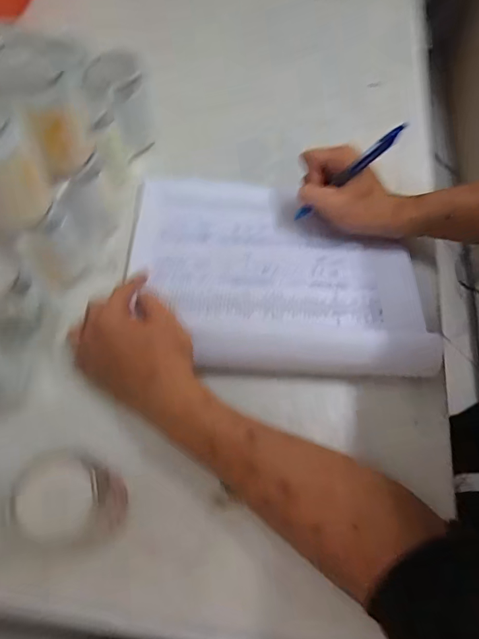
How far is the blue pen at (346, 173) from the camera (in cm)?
43.0
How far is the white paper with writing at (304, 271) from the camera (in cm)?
44.7
